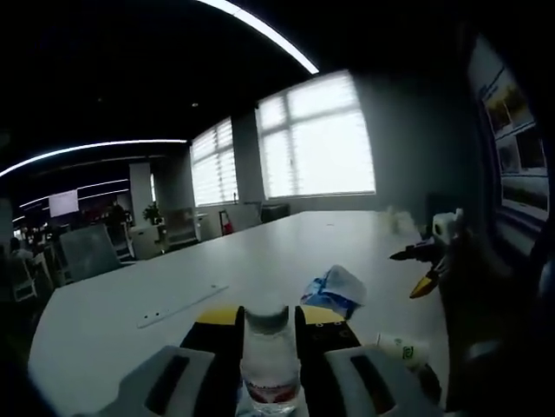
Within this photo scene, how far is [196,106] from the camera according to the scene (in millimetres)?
2820

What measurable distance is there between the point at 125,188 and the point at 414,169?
6.150 metres

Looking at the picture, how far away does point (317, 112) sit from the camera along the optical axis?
7.370 feet

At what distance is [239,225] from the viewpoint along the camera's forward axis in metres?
1.892

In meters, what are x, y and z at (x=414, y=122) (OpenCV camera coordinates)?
(1.645, -1.161, 1.451)

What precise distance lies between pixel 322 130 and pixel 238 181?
1781 millimetres

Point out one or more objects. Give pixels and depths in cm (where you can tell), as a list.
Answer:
- water bottle (270, 369)
- cup (401, 350): 13.6 cm
- pouch (333, 291): 35.0 cm

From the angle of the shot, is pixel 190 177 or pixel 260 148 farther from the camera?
pixel 190 177

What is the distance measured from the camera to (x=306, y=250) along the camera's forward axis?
76.6 centimetres

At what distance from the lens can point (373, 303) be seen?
337mm

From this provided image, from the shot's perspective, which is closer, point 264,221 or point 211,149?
point 264,221

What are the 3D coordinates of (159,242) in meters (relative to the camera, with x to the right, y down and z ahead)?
(-1.811, 0.345, 2.464)

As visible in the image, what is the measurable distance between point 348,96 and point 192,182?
12.879ft

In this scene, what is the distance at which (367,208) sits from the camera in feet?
6.820

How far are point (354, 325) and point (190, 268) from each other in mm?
635

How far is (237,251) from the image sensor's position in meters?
0.849

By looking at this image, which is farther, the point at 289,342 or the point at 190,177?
the point at 190,177

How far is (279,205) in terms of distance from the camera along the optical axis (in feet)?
9.034
